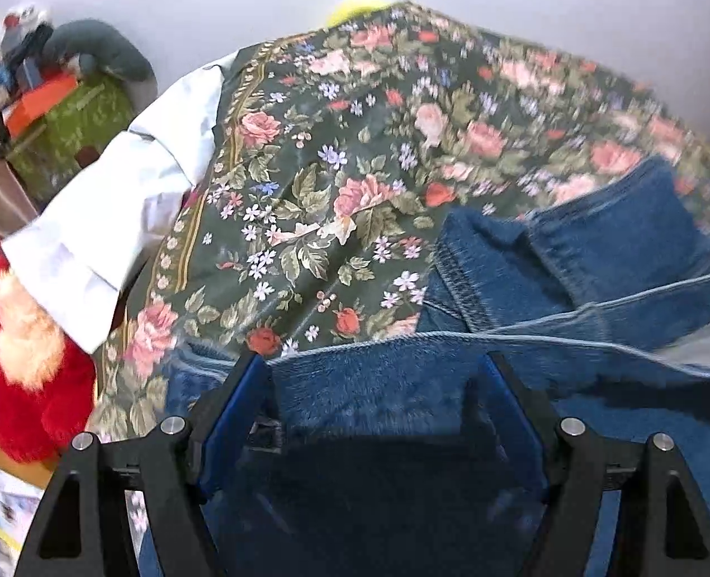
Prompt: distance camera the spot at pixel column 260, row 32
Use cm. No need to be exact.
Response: About 94 centimetres.

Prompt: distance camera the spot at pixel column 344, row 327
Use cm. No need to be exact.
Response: About 22 centimetres.

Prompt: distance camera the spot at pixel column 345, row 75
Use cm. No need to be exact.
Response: About 35 centimetres.

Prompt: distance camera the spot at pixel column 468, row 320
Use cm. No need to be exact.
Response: About 17 centimetres.

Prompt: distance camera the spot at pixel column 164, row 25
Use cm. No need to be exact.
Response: About 85 centimetres.

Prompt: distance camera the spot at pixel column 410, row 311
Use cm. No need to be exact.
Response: About 21 centimetres.

